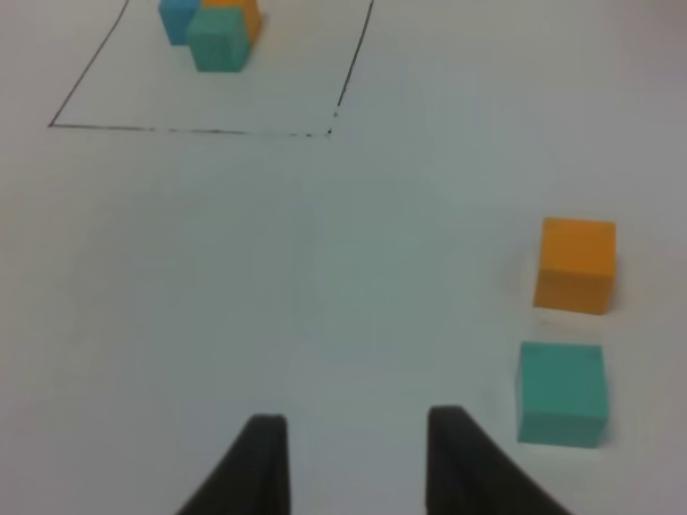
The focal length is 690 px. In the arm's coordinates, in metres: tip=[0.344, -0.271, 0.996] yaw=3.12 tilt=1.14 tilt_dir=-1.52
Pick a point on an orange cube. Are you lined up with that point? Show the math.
Orange cube: at (575, 263)
Spot straight below the gripper: below the picture
Gap right in the picture ≈ 0.117 m
Gap up in the picture ≈ 0.204 m
Picture right, in the arm's axes = (cos(yaw), sin(yaw)) = (cos(3.12), sin(3.12)) = (-1.000, 0.022)
Picture up, in the arm's axes = (-sin(yaw), cos(yaw)) = (-0.022, -1.000)
Move = gap right × picture right + gap up × picture up = 0.117 × (-1.000, 0.022) + 0.204 × (-0.022, -1.000) = (-0.121, -0.201) m
Goal = tip + move = (0.344, -0.271) + (-0.121, -0.201) = (0.223, -0.472) m
Length of the move = √((-0.121)² + (-0.201)²) = 0.235 m
Lined up (within 0.02 m)? 0.235 ≥ 0.02, so no
